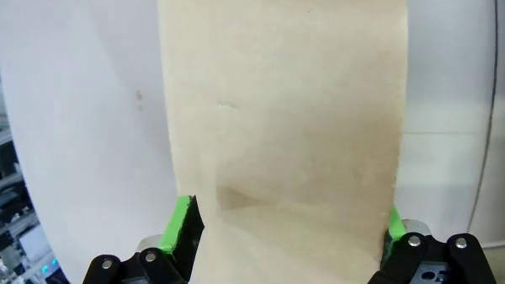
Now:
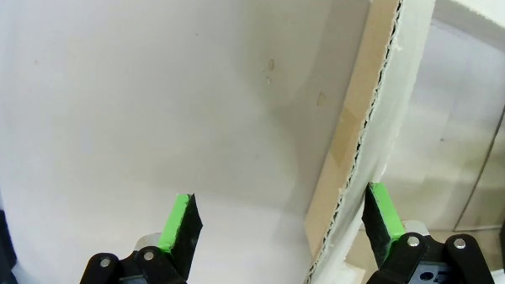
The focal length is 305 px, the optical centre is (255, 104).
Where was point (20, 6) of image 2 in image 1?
[11, 88]
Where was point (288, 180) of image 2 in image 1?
hidden
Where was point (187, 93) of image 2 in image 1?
[100, 131]
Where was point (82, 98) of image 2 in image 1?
[53, 145]
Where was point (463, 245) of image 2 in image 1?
on the gripper
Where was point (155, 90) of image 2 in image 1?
[84, 132]
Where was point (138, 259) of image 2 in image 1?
on the gripper
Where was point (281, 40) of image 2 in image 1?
[139, 71]
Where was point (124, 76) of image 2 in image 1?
[66, 125]
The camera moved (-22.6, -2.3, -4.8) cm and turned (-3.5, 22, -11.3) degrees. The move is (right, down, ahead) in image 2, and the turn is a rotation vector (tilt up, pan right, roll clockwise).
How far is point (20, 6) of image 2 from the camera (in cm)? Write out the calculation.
Same point in image 1: (11, 88)
Lens distortion: too large to triangulate
Depth ≈ 24.5 cm
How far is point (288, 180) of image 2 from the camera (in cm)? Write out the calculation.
Same point in image 1: hidden, so can't triangulate
Depth ≈ 31.1 cm
